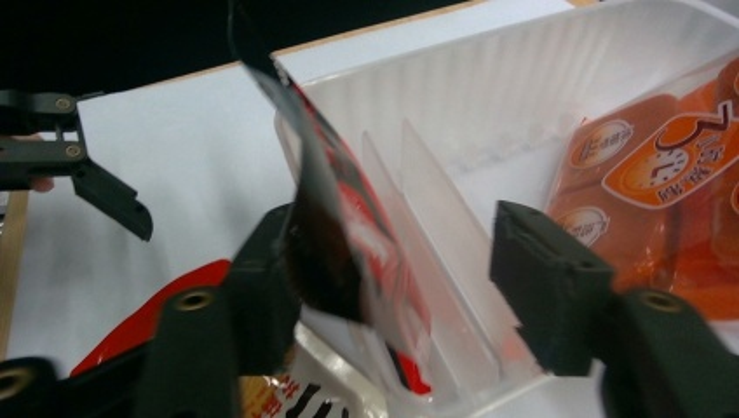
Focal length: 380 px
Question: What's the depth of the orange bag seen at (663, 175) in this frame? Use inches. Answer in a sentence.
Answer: The orange bag seen at (663, 175) sits 6.4 in from the camera.

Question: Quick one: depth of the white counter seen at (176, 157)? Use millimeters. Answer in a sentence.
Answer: Measured from the camera, the white counter seen at (176, 157) is 276 mm away.

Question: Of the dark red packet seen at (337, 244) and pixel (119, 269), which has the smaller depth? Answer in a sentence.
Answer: Checking the dark red packet seen at (337, 244) against pixel (119, 269), the one with less depth is the dark red packet seen at (337, 244).

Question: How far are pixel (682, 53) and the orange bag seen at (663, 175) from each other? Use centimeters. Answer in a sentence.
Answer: The distance of pixel (682, 53) from the orange bag seen at (663, 175) is about 10.5 cm.

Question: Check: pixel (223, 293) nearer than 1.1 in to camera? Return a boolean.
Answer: False

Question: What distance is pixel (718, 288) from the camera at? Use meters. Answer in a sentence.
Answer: Pixel (718, 288) has a depth from the camera of 0.126 m.

